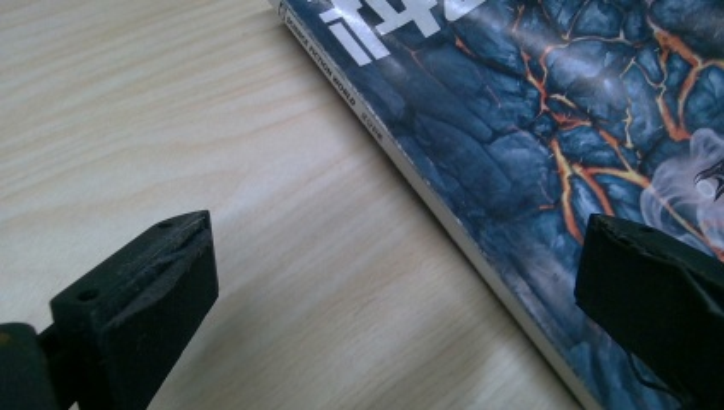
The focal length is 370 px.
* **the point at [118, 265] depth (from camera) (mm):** 65
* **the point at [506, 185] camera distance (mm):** 120
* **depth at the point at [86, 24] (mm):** 143
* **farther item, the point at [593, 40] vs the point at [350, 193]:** point at [593, 40]
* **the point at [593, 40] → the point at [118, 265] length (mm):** 188
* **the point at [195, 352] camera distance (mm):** 97
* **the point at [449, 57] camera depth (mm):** 145
